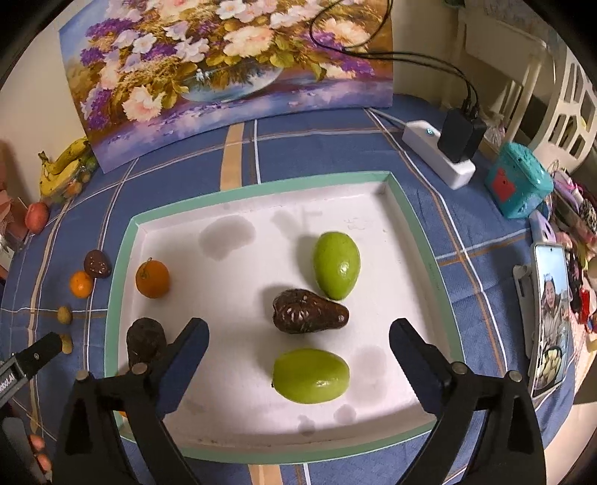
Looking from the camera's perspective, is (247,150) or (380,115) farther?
(380,115)

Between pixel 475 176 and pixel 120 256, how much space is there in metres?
0.467

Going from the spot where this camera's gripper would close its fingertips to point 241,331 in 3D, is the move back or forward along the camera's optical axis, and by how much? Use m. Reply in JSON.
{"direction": "forward", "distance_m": 0.046}

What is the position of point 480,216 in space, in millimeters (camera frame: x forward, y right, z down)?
(211, 224, -49)

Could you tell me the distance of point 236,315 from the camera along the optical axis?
7.15 inches

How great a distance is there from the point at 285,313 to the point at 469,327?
6.61 inches

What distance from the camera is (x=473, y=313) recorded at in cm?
16.4

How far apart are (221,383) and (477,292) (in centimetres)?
24.8

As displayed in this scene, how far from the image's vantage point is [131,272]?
20.0 centimetres

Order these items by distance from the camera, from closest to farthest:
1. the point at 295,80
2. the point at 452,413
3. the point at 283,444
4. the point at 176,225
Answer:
the point at 452,413, the point at 283,444, the point at 176,225, the point at 295,80

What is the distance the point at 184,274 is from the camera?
0.665 feet

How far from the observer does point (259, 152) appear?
27.4 cm

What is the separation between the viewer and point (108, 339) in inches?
5.82

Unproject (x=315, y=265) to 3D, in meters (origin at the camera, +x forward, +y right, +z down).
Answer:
(0.171, 0.014, 0.007)

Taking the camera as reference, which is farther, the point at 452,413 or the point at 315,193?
the point at 315,193

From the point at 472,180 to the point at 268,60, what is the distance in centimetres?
35.2

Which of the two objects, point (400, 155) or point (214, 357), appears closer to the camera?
point (214, 357)

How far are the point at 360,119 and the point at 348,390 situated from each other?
1.211ft

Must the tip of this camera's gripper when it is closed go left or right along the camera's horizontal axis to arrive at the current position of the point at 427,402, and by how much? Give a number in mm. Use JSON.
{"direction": "right", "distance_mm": 48}

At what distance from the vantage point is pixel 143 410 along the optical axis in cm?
4.4

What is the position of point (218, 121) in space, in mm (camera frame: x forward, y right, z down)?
(321, -132, -226)

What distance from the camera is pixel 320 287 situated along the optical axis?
6.84 inches

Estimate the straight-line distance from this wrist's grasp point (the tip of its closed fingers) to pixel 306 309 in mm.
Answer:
24

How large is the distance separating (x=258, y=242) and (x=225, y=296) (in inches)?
2.35

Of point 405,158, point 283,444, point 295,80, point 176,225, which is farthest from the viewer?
point 295,80

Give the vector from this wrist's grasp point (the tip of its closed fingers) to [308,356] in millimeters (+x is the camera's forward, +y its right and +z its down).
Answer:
(5, 6, 27)

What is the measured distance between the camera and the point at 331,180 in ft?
0.703
